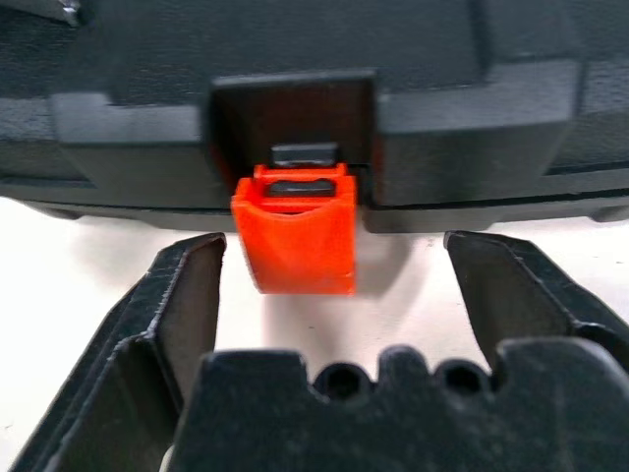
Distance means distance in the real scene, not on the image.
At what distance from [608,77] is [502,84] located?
0.02 metres

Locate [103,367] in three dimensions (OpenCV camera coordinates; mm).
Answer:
(-30, 19, 54)

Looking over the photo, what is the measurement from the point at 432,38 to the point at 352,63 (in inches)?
0.69

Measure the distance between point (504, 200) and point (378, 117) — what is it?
0.139 ft

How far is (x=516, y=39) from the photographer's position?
75 mm

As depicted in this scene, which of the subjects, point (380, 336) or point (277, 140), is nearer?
point (277, 140)

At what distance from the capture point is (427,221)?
0.11 m

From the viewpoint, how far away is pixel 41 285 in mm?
136

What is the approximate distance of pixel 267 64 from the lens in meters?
0.08

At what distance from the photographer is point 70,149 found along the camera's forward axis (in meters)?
0.09

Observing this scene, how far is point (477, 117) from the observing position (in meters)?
0.07

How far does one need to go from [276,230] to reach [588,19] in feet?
0.25

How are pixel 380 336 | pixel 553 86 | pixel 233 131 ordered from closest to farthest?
pixel 553 86, pixel 233 131, pixel 380 336

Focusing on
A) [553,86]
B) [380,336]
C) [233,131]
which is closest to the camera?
[553,86]

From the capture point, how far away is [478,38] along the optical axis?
0.08 metres

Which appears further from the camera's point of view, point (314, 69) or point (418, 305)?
point (418, 305)

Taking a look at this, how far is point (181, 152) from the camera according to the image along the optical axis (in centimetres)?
8.7

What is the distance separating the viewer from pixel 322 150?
95 millimetres

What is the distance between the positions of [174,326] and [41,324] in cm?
9.7

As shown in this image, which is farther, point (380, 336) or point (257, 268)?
point (380, 336)

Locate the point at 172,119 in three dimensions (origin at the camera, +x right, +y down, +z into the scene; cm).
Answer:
(-3.0, -2.4, 8.4)

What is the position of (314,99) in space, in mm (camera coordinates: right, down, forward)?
(1, -29, 85)
